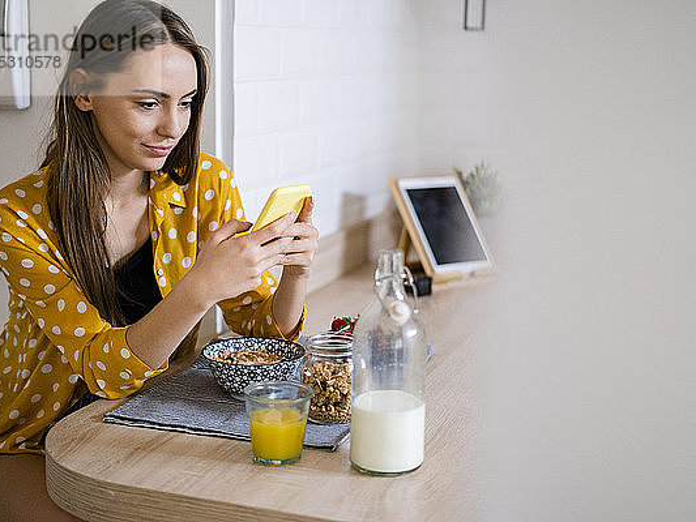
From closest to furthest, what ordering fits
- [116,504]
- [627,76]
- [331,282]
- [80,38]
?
[627,76]
[116,504]
[80,38]
[331,282]

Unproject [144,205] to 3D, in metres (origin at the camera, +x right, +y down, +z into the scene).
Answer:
(-0.30, -0.08, 1.19)

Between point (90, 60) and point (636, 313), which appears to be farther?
point (90, 60)

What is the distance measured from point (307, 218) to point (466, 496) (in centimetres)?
47

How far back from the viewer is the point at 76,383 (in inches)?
43.8

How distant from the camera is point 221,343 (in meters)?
1.08

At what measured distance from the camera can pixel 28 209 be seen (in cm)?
105

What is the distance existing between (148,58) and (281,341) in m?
0.41

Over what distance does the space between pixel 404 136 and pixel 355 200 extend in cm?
32

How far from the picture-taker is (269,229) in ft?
3.23

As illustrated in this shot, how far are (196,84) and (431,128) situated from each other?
1166 mm

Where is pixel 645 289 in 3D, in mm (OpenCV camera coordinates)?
(81, 8, 218)

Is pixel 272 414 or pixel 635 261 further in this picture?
pixel 272 414

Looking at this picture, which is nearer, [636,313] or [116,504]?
[636,313]

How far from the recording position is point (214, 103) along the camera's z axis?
133cm

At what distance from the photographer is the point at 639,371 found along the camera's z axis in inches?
8.7

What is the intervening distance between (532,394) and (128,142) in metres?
0.91

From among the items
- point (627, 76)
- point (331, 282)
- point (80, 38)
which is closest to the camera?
point (627, 76)

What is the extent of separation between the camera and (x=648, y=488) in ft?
0.76

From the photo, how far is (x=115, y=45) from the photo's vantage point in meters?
1.03

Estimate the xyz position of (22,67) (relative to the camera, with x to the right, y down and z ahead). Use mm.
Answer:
(-410, -245, 1017)

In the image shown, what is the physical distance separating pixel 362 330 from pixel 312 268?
89 cm

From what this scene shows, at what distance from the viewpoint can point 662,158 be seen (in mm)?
211
